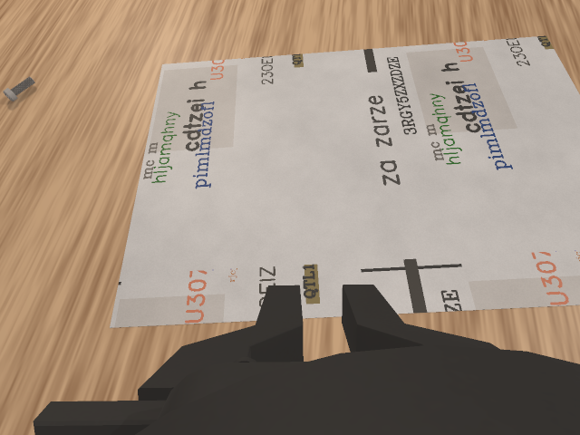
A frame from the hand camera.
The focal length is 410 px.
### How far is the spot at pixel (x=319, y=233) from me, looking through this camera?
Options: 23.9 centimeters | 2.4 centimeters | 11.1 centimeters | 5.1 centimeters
23.9 centimeters

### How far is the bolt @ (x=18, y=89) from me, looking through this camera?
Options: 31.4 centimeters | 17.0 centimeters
31.4 centimeters

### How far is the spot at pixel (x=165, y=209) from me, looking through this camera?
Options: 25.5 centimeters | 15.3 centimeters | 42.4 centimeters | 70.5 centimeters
25.5 centimeters

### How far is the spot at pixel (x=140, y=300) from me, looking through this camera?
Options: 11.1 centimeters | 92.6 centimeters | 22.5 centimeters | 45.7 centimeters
22.5 centimeters

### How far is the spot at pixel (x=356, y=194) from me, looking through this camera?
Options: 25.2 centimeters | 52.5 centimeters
25.2 centimeters

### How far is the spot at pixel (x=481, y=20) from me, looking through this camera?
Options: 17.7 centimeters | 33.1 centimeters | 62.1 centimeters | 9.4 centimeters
33.1 centimeters

